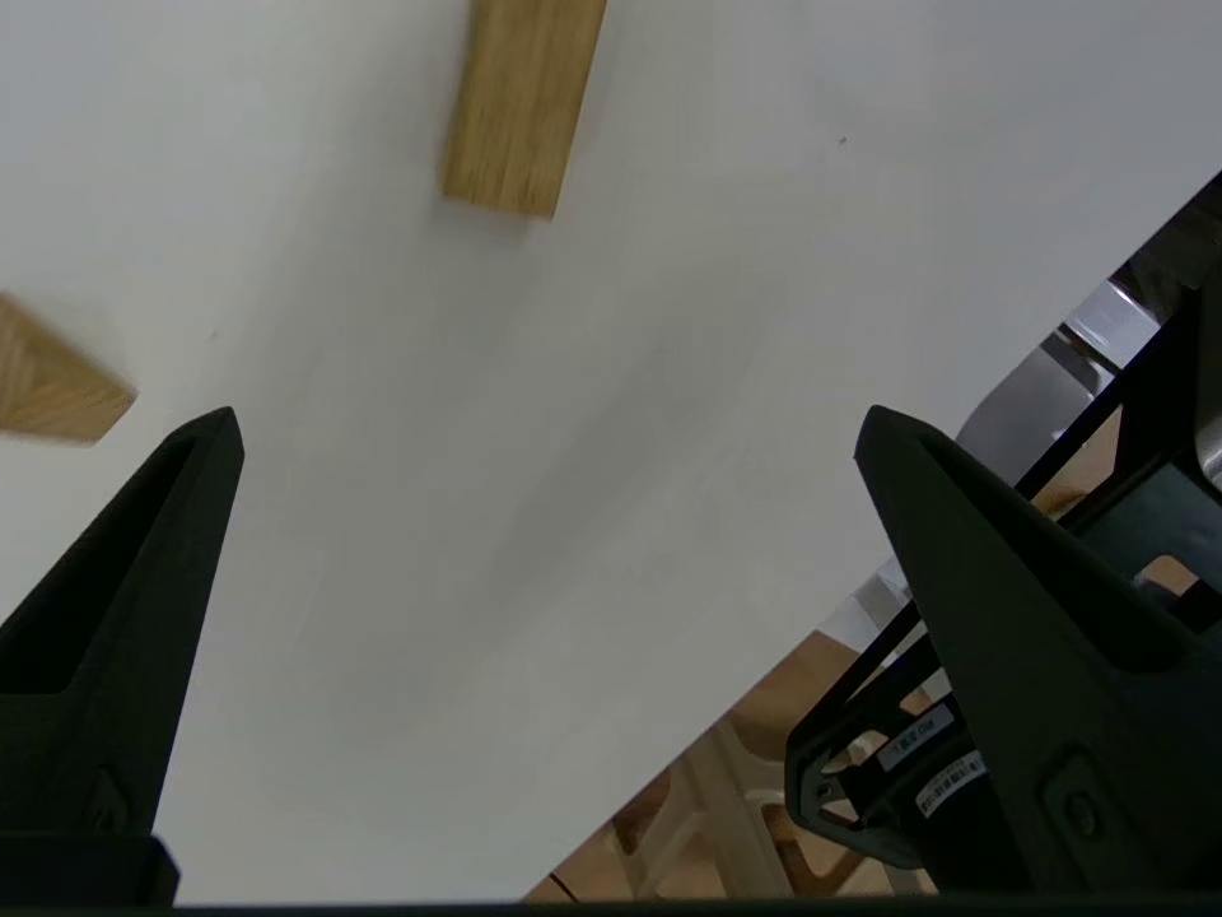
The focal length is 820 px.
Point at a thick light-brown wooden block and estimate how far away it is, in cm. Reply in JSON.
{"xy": [531, 49], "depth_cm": 18.9}
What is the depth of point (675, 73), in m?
0.224
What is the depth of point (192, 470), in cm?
10.6
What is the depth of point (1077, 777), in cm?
7.9
